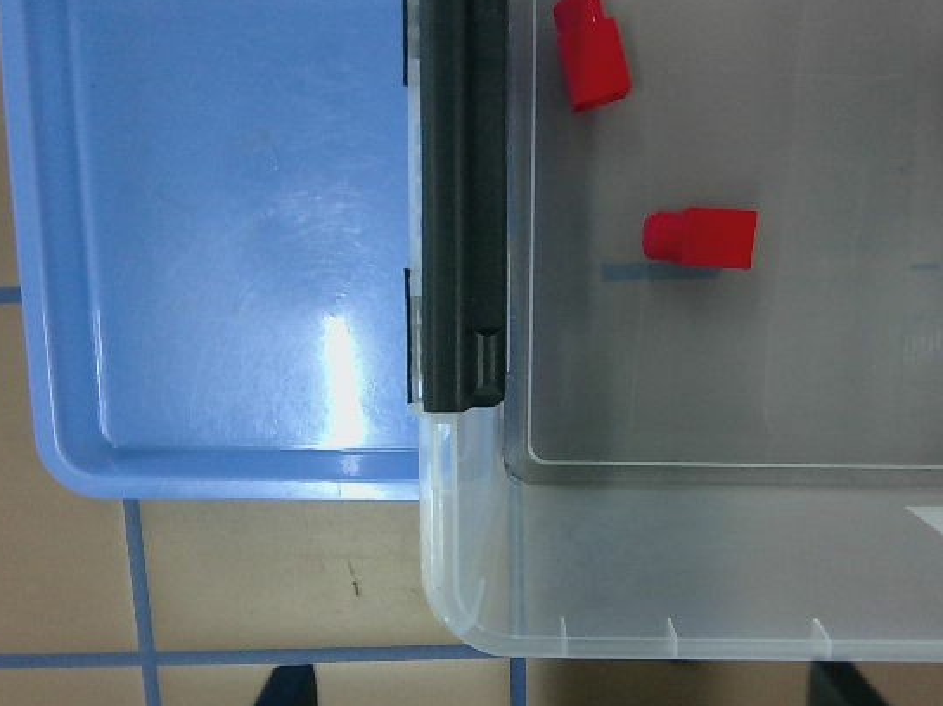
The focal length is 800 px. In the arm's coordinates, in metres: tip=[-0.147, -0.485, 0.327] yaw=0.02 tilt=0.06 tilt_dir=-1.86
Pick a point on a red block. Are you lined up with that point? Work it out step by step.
Red block: at (592, 54)
Spot straight below the gripper: (536, 389)
Error right in the picture: about 0.028 m
Error up in the picture: about 0.184 m
Picture right, in the arm's axes = (cos(yaw), sin(yaw)) = (cos(0.02), sin(0.02)) = (1.000, 0.020)
Picture up, in the arm's axes = (-sin(yaw), cos(yaw)) = (-0.020, 1.000)
Move = error right * picture right + error up * picture up = 0.028 * (1.000, 0.020) + 0.184 * (-0.020, 1.000) = (0.024, 0.185) m
Goal = tip + move = (-0.147, -0.485) + (0.024, 0.185) = (-0.123, -0.300) m
Distance to move = sqrt(0.024^2 + 0.185^2) = 0.187 m
Lined up (within 0.02 m)? 0.187 >= 0.02, so no
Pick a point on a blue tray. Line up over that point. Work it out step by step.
Blue tray: at (208, 111)
Spot straight below the gripper: (536, 389)
Error right in the picture: about -0.190 m
Error up in the picture: about 0.163 m
Picture right, in the arm's axes = (cos(yaw), sin(yaw)) = (cos(0.02), sin(0.02)) = (1.000, 0.020)
Picture up, in the arm's axes = (-sin(yaw), cos(yaw)) = (-0.020, 1.000)
Move = error right * picture right + error up * picture up = -0.190 * (1.000, 0.020) + 0.163 * (-0.020, 1.000) = (-0.193, 0.159) m
Goal = tip + move = (-0.147, -0.485) + (-0.193, 0.159) = (-0.340, -0.326) m
Distance to move = sqrt((-0.193)^2 + 0.159^2) = 0.250 m
Lined up to begin with (within 0.02 m)? 0.250 >= 0.02, so no
